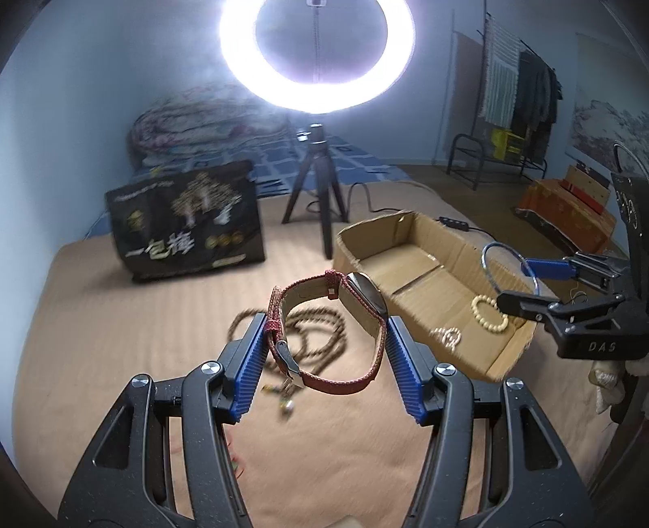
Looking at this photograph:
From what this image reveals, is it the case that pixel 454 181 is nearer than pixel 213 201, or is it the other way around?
pixel 213 201

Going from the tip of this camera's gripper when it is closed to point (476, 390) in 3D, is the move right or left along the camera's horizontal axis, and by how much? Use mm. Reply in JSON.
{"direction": "right", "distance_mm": 53}

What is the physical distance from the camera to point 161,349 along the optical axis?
238mm

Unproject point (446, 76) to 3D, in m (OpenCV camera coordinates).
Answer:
(1.032, -1.531, 1.526)

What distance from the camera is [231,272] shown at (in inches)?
13.96

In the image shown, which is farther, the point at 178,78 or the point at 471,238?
the point at 178,78

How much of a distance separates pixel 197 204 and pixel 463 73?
2444 mm

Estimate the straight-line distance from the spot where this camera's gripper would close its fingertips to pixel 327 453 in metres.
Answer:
0.15

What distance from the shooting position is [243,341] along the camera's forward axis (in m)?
0.09

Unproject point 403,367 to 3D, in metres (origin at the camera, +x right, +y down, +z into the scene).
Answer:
(0.030, 0.042, 0.086)

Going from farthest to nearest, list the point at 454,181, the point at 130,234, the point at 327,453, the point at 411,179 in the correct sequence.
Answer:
the point at 454,181
the point at 411,179
the point at 130,234
the point at 327,453

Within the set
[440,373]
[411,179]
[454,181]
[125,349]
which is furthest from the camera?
[454,181]

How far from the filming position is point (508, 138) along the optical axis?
60.86 inches

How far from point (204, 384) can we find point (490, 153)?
2.35 meters

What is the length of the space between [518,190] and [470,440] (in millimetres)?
2666

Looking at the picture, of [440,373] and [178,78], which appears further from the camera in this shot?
[178,78]

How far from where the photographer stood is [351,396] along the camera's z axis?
219 mm

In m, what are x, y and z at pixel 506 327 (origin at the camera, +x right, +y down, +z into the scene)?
(0.251, 0.099, 0.270)

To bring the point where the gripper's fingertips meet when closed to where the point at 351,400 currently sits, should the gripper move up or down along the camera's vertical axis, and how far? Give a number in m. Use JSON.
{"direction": "down", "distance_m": 0.106}

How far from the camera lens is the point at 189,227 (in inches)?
12.53

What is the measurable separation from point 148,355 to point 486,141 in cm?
244.0

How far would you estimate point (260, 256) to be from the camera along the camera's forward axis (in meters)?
0.37

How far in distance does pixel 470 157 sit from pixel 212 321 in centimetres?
260.0

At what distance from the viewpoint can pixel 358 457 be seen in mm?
168

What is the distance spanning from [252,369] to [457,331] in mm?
270

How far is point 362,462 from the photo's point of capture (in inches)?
6.48

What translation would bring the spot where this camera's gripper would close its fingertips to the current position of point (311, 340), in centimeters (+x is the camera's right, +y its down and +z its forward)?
(-1.5, 6.0, 14.0)
